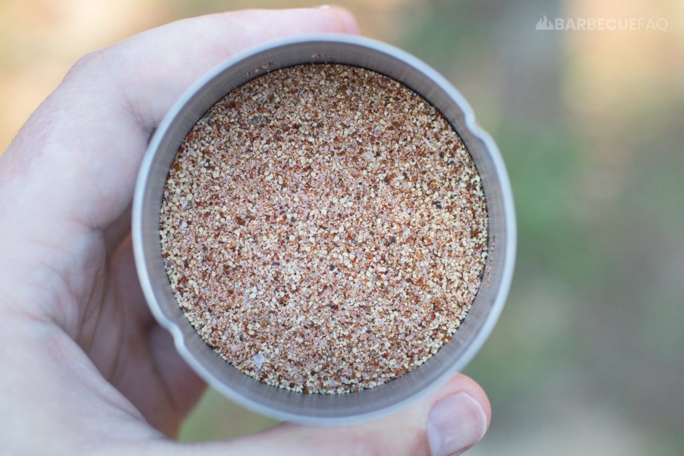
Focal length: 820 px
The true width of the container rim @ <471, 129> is 0.080m.
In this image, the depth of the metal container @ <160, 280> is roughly 0.187m.
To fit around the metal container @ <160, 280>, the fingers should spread 0.083m.
